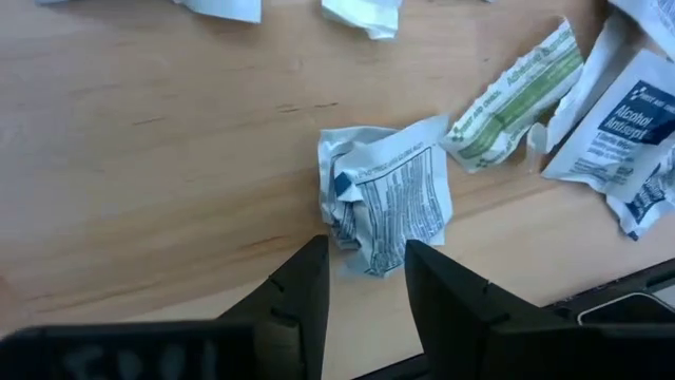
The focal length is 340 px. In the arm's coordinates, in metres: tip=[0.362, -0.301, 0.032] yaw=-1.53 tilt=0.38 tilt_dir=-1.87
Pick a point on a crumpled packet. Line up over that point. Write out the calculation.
Crumpled packet: pixel (385, 195)
Going straight down, the gripper lands at: (370, 250)
Error right in the image ~ 0.005 m
Error up in the image ~ 0.019 m
Image right, in the arm's axes = (cos(yaw), sin(yaw)) = (cos(-1.53), sin(-1.53)) = (0.041, -0.999)
Image up, in the arm's axes = (-sin(yaw), cos(yaw)) = (0.999, 0.041)
Move = error right * image right + error up * image up = 0.005 * (0.041, -0.999) + 0.019 * (0.999, 0.041) = (0.019, -0.004) m
New position = tip + move = (0.362, -0.301) + (0.019, -0.004) = (0.381, -0.305) m
Length of the move = sqrt(0.019**2 + (-0.004)**2) = 0.019 m
Lined up before moving (within 0.02 m)? 0.019 < 0.02, so yes
